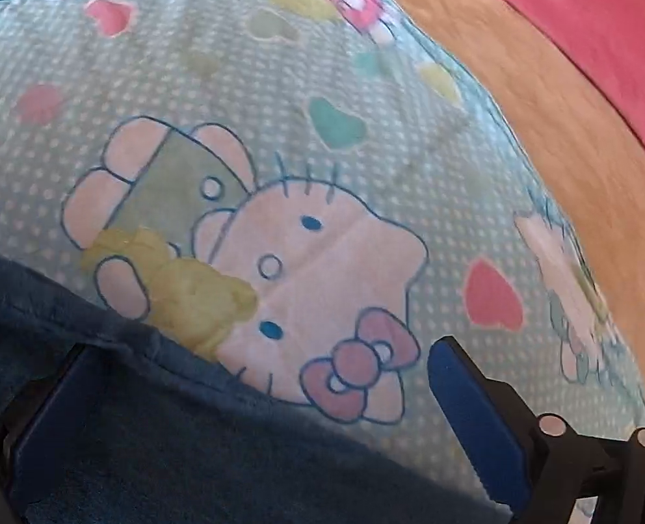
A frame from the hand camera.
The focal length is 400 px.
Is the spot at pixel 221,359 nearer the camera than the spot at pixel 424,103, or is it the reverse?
The spot at pixel 221,359 is in front.
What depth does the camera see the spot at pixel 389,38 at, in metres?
0.195 meters or so.
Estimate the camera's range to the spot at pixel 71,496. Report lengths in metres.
That's 0.080 meters.
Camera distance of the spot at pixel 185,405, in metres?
Depth: 0.103 meters.
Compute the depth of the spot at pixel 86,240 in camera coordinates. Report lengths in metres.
Depth: 0.108 meters.
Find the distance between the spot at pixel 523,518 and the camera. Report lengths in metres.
Close to 0.049 meters.
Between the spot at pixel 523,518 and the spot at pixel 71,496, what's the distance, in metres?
Straight line: 0.108 meters.
